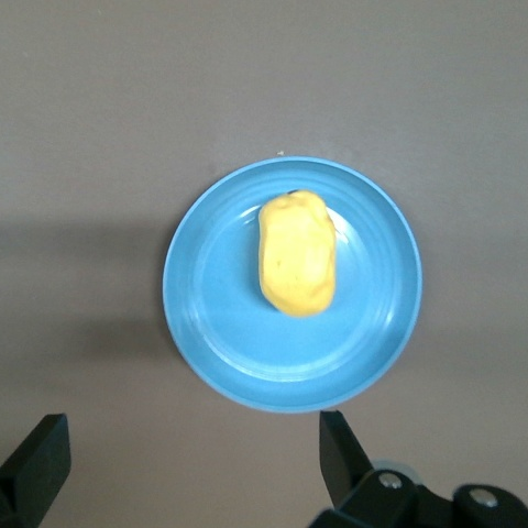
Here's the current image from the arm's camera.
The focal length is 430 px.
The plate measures 197 millimeters across.
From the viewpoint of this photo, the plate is 344 millimeters away.
